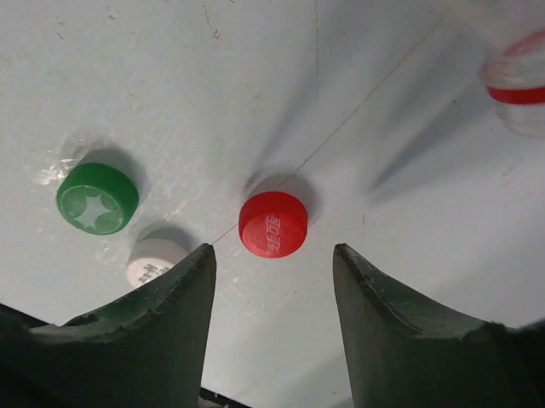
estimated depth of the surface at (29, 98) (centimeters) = 13
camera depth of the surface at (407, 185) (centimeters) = 15
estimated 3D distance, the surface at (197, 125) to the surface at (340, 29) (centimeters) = 6
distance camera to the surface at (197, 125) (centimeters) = 14
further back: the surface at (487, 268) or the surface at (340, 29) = surface at (487, 268)
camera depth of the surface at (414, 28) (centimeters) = 12
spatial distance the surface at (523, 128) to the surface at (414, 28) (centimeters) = 5
